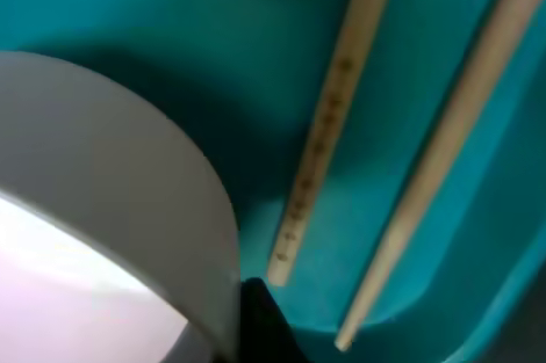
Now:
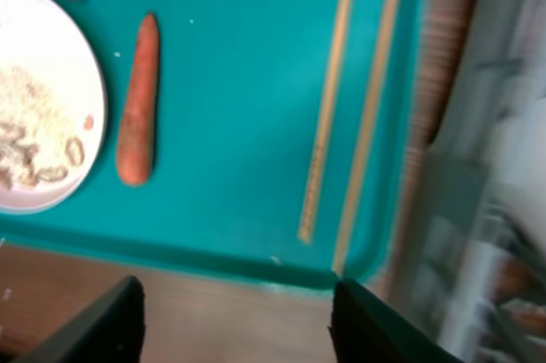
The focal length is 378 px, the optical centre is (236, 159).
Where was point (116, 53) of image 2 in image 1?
out of view
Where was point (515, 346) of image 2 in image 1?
out of view
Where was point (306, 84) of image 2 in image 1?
out of view
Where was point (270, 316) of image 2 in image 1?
out of view
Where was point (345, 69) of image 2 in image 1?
out of view
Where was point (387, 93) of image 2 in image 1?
out of view
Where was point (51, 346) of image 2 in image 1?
on the gripper
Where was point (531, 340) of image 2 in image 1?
out of view
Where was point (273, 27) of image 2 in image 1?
out of view
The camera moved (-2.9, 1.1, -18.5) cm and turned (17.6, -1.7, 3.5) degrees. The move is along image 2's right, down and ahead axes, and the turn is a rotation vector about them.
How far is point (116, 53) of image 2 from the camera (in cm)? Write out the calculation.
Match in image 1: out of view, so can't triangulate
Estimated depth ≈ 30.3 cm
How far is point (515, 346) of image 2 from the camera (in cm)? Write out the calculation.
Match in image 1: out of view, so can't triangulate
Estimated depth ≈ 24.8 cm
